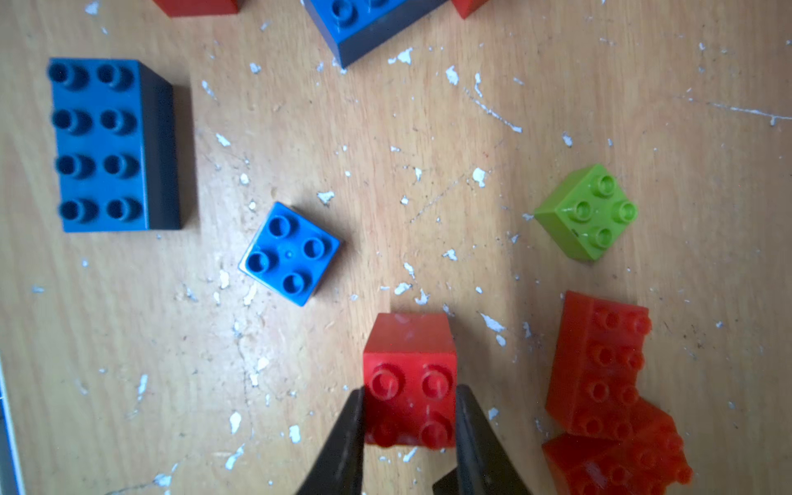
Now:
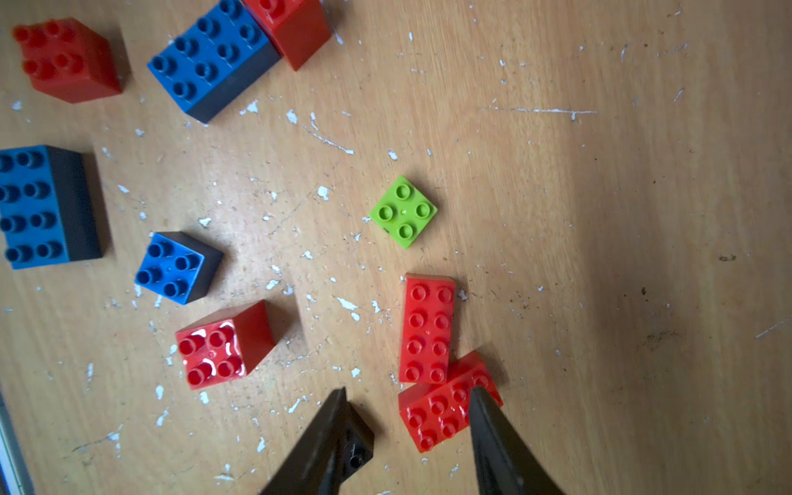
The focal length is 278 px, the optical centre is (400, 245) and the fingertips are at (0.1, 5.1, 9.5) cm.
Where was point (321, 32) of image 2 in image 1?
out of view
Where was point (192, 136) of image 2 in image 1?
[323, 83]
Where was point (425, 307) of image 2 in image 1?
[614, 341]
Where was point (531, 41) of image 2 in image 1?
[735, 25]
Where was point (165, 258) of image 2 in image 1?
[287, 239]
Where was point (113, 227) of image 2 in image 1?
[202, 189]
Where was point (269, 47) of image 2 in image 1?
out of view
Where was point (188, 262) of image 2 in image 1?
[322, 248]
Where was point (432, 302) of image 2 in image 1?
[624, 335]
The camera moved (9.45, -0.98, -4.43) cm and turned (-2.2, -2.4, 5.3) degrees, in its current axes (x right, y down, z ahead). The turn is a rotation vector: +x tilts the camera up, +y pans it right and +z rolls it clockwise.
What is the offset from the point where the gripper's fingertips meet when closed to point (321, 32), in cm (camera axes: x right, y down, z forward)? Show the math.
Same point in image 1: out of view, so can't triangulate
Estimated depth: about 16.7 cm
Right of the camera: about -4.8 cm
Down from the camera: about -12.0 cm
From the fingertips = (right, down, depth) - fingertips = (-4.8, -12.0, 16.7) - (0.1, 5.1, 9.5) = (-4.9, -17.1, 7.2) cm
Between the fingers? no
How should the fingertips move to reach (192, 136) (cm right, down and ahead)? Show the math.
Same point in image 1: (323, 83)
Lens distortion: small
Corrected for the turn = (323, 83) rotated by (2.2, 2.4, -5.3) degrees = (319, 78)
Parallax in x = 319 - 192 = 127 px
Pixels from centre = 319 - 400 = -81 px
Depth = (focal length * move right - pixels from centre * move ahead) / parallax = (278 * 9.45 - (-81) * (-4.43)) / 127 = (2627.1 - 358.83) / 127 = 2268.27 / 127 = 17.9 cm
Right of the camera: about -13.5 cm
Down from the camera: about -6.6 cm
From the fingertips = (right, down, depth) - fingertips = (-13.5, -6.6, 17.9) - (0.1, 5.1, 9.5) = (-13.6, -11.7, 8.4) cm
Between the fingers? no
